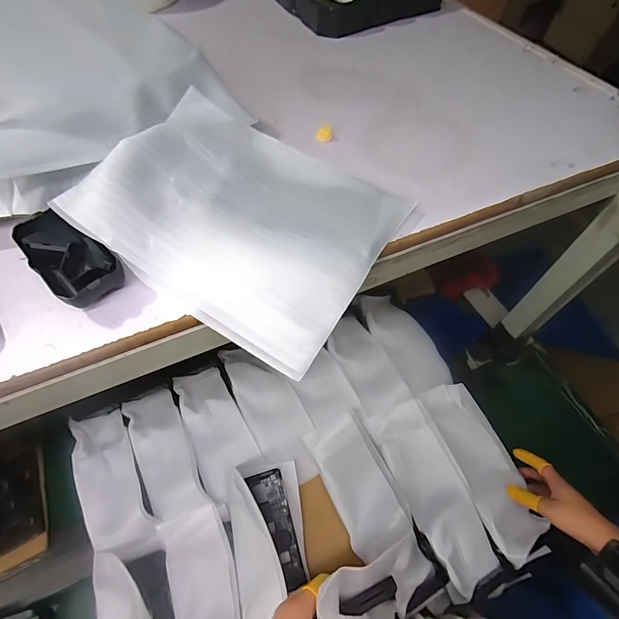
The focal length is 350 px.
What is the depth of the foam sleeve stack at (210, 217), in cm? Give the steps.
Edge pixels: (119, 141), (355, 296)
True span ≈ 24.5 cm
Apparent span = √((355 - 119)² + (296 - 141)²) = 282 px
Depth = focal length · true span / apparent span = 350 · 24.5 / 282 = 30.4 cm
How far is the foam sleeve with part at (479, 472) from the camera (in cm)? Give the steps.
Edge pixels: (436, 387), (529, 555)
True span ≈ 28.3 cm
Apparent span = √((529 - 436)² + (555 - 387)²) = 192 px
Depth = focal length · true span / apparent span = 350 · 28.3 / 192 = 51.6 cm
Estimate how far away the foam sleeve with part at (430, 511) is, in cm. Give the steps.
Edge pixels: (394, 408), (480, 580)
True span ≈ 27.5 cm
Apparent span = √((480 - 394)² + (580 - 408)²) = 192 px
Depth = focal length · true span / apparent span = 350 · 27.5 / 192 = 50.1 cm
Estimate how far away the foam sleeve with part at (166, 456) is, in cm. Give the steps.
Edge pixels: (142, 398), (185, 514)
True span ≈ 19.2 cm
Apparent span = √((185 - 142)² + (514 - 398)²) = 124 px
Depth = focal length · true span / apparent span = 350 · 19.2 / 124 = 54.2 cm
